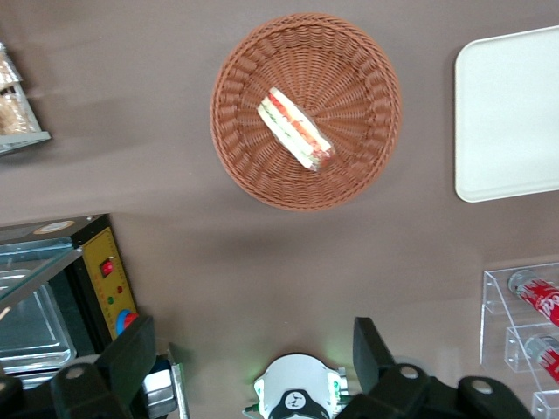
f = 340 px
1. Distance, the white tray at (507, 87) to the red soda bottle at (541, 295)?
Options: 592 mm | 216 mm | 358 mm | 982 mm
358 mm
